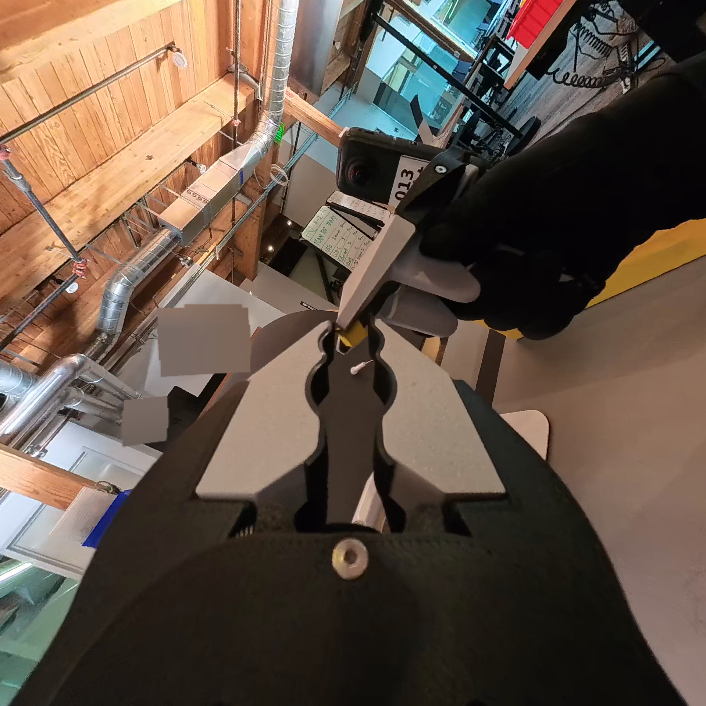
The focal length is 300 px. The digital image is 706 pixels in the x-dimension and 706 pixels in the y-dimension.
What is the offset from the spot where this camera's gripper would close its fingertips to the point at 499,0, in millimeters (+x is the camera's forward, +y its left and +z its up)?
(4282, -2187, 5265)

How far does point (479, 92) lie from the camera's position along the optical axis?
3998mm

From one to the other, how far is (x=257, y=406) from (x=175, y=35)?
4439mm

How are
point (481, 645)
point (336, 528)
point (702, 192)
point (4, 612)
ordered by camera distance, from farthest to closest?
point (4, 612) > point (336, 528) > point (702, 192) > point (481, 645)

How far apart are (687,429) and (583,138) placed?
248 millimetres

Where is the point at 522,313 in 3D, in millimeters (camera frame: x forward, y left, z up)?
(183, -105, 24)

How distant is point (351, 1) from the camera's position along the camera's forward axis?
483.9 centimetres

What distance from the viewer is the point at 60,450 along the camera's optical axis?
9.953ft

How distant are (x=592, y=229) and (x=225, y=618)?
22.5 centimetres

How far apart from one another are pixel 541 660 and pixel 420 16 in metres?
7.081

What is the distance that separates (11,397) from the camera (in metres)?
2.329

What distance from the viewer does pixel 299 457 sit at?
0.070 m

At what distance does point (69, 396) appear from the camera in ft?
8.379

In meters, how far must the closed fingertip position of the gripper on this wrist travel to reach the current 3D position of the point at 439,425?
0.084

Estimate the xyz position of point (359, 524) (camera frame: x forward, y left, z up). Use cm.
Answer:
(27.8, -0.6, -16.0)

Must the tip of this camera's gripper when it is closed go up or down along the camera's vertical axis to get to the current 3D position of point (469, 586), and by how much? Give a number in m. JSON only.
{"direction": "down", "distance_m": 0.052}

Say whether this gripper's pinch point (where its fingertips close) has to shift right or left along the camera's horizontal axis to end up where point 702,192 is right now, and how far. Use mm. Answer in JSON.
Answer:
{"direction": "right", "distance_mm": 184}

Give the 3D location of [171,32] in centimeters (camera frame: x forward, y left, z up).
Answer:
(277.1, 170.1, 299.8)

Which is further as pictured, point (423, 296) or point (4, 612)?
point (4, 612)

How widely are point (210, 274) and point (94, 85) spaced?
8.450 feet

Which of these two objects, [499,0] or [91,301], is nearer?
[91,301]

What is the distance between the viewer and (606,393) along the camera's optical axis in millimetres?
316

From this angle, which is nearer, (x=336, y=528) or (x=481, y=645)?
(x=481, y=645)

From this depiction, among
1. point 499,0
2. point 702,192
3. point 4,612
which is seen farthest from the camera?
point 499,0

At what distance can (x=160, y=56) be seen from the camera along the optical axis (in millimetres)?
2814

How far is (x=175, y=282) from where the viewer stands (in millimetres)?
4375
